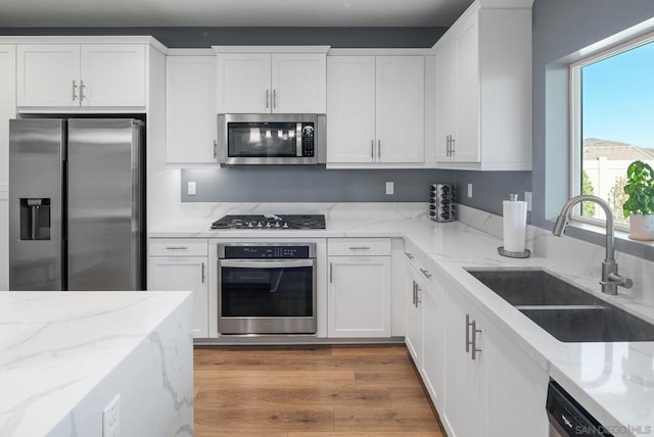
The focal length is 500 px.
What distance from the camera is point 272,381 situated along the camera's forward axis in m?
3.11

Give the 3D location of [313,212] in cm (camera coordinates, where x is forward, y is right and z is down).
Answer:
(424, -12, -5)

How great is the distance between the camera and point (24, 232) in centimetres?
349

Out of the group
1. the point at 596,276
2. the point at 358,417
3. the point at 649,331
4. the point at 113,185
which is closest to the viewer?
the point at 649,331

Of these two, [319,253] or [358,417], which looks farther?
[319,253]

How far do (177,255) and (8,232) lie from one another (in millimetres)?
1191

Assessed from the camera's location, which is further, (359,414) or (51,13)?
(51,13)

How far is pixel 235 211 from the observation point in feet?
13.9

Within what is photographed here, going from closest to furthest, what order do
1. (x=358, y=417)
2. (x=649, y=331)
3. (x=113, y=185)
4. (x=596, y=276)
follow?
(x=649, y=331) < (x=596, y=276) < (x=358, y=417) < (x=113, y=185)

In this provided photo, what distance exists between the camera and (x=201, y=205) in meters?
4.21

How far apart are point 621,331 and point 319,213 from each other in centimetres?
281

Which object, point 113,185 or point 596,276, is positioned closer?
point 596,276

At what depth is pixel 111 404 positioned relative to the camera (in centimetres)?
109

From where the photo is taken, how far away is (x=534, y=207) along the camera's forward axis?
8.98 feet

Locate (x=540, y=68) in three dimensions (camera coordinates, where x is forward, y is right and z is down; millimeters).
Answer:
(2658, 1135, -797)

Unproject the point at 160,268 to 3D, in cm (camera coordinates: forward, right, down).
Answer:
(360, -120, 36)

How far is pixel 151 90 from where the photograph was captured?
3.59 m

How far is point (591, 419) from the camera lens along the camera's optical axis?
103 centimetres

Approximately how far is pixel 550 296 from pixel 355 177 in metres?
2.32

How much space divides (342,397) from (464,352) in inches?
42.9

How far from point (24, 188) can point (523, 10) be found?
133 inches

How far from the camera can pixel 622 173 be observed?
7.30ft

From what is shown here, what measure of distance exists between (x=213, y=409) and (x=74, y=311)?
4.70 feet
